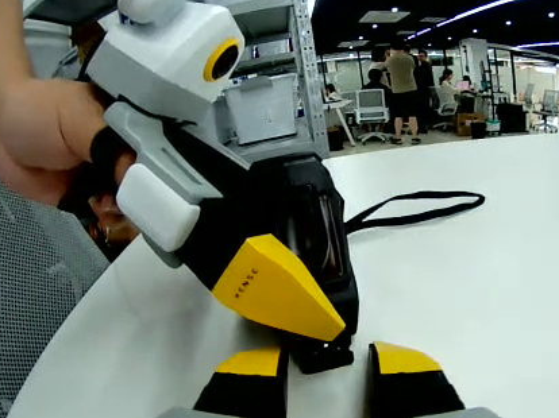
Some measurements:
What's the spatial distance between the small black blade hook @ (x=324, y=353) and the case @ (x=319, y=227)? (Unit: mm) Roughly is fine. Write numbers in words.
Fifty-six millimetres.
At what distance from the camera does the surface at (x=351, y=136) appear? (Unit: mm) Roughly is fine. Write numbers in words.
Four thousand one hundred fifty-five millimetres.
The small black blade hook @ (x=324, y=353) closer than 200 millimetres to the lens?
Yes.
How far is the case @ (x=319, y=227) from where the picture was taken? (Unit: mm) Roughly is fine. Write numbers in words.
One hundred seventeen millimetres.
